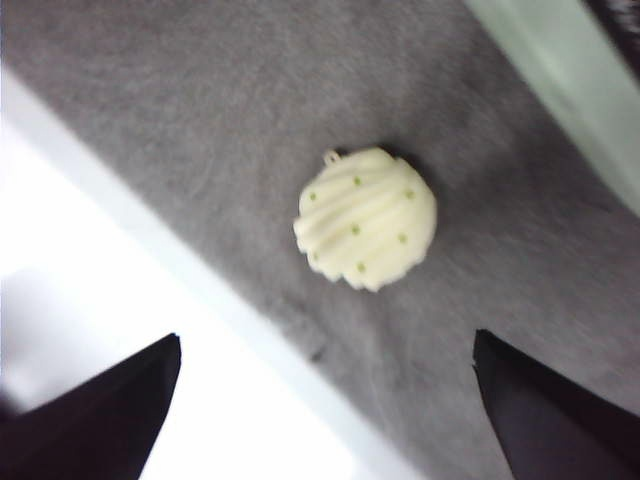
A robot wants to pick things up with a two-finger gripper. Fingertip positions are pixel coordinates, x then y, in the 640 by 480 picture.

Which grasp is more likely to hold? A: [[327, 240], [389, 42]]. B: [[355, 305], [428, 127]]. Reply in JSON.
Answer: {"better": "B", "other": "finger_hits_object"}

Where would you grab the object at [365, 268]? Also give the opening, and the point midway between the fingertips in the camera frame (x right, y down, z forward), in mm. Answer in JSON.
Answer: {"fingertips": [[275, 242], [452, 180]], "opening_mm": 80, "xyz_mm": [15, -11, 193]}

